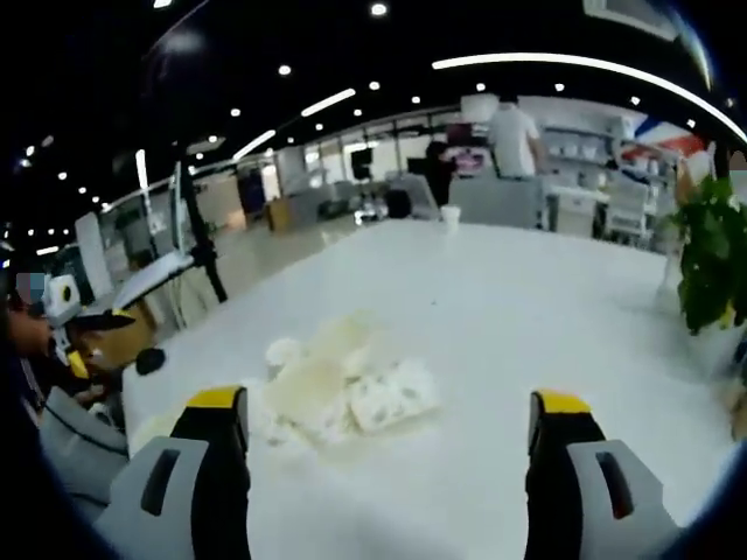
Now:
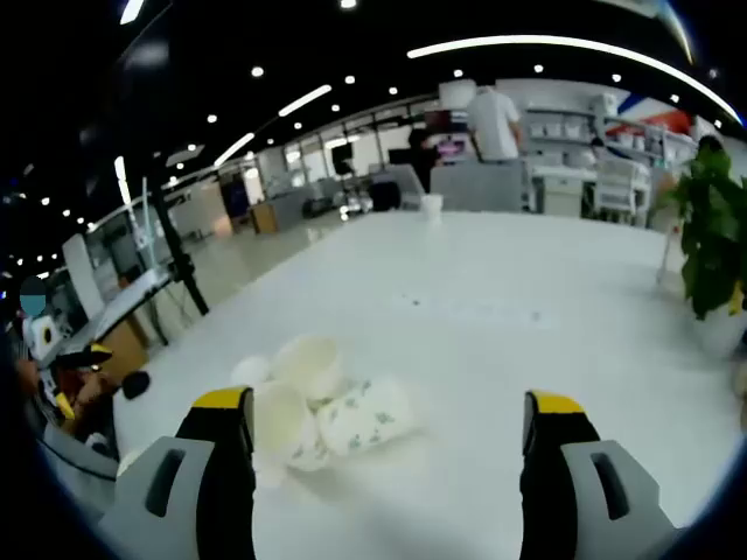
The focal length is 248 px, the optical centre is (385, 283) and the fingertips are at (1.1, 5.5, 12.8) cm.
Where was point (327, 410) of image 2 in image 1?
[357, 386]
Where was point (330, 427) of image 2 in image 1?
[358, 402]
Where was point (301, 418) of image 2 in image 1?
[335, 390]
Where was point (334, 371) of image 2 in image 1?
[358, 357]
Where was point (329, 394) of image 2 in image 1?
[358, 373]
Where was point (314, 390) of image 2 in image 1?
[346, 368]
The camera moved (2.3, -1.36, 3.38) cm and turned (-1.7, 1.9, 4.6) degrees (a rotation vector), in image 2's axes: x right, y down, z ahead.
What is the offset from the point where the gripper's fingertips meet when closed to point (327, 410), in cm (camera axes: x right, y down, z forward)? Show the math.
In image 1: (357, 386)
Lens distortion: too large to triangulate
Depth ~ 19.0 cm
Right of the camera ~ -5.0 cm
Down from the camera ~ 10.9 cm
From the fingertips = (right, down, depth) - fingertips = (-5.0, 10.9, 19.0) - (1.1, 5.5, 12.8) = (-6.1, 5.4, 6.2) cm
Would closing now pinch that exact spot? no
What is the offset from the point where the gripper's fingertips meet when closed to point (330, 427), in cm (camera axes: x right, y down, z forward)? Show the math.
In image 1: (358, 402)
Lens distortion: too large to triangulate
Depth ~ 18.1 cm
Right of the camera ~ -4.6 cm
Down from the camera ~ 12.2 cm
From the fingertips = (right, down, depth) - fingertips = (-4.6, 12.2, 18.1) - (1.1, 5.5, 12.8) = (-5.7, 6.7, 5.3) cm
Would closing now pinch that exact spot? no
